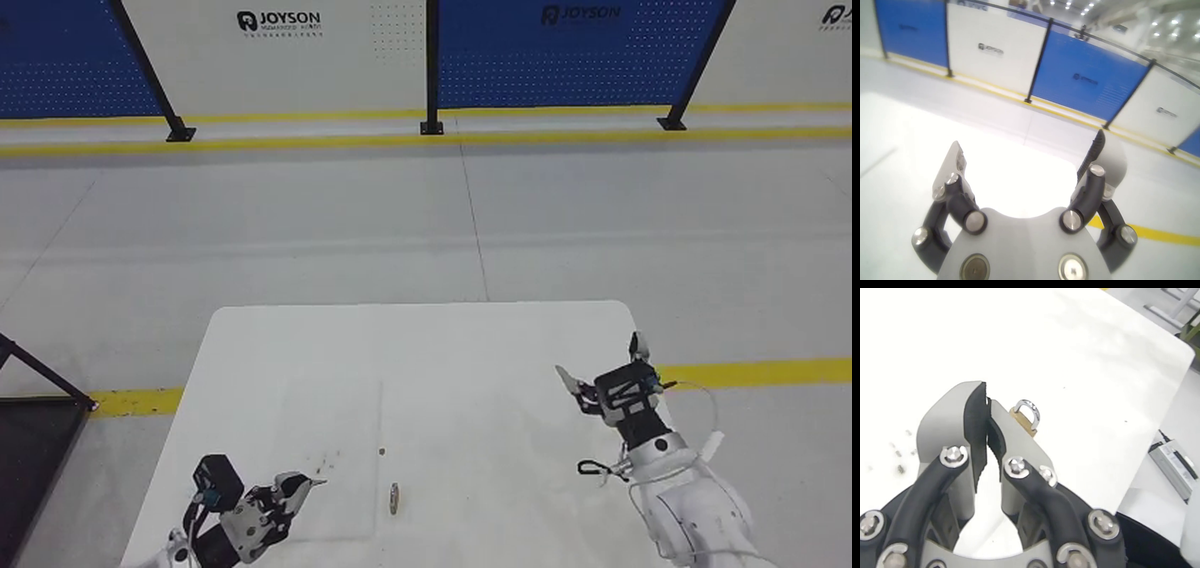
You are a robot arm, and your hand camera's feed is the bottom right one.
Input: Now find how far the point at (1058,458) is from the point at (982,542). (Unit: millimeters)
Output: 143 mm
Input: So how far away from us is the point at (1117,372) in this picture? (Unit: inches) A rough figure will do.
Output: 19 in
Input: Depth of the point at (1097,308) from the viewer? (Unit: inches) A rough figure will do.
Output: 23 in
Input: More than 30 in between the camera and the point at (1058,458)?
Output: No
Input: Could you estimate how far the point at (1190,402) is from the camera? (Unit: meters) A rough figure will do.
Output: 1.60 m
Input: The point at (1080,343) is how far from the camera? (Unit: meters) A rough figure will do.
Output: 0.49 m
